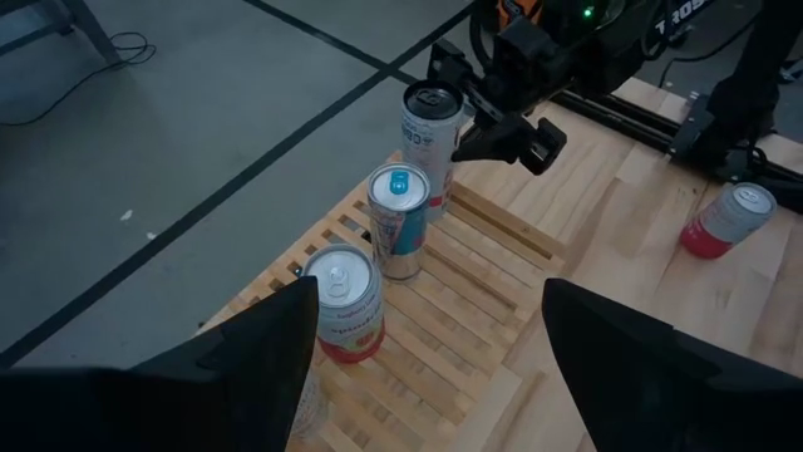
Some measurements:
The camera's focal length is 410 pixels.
Prompt: How far from the camera would you say the Spindrift can at (433, 119) is in millimeters? Answer in JSON.
Response: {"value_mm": 351}

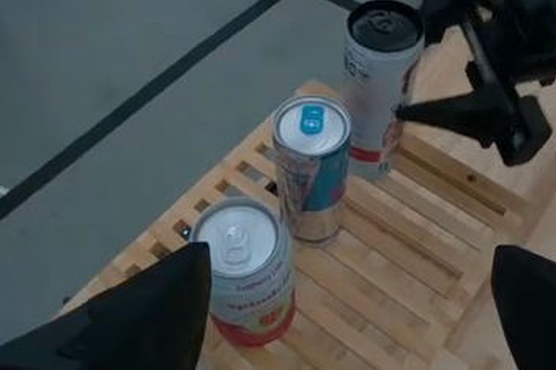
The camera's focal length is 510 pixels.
Prompt: How far from the camera would you say the Spindrift can at (383, 51) is in millimeters? Answer in JSON.
Response: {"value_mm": 340}

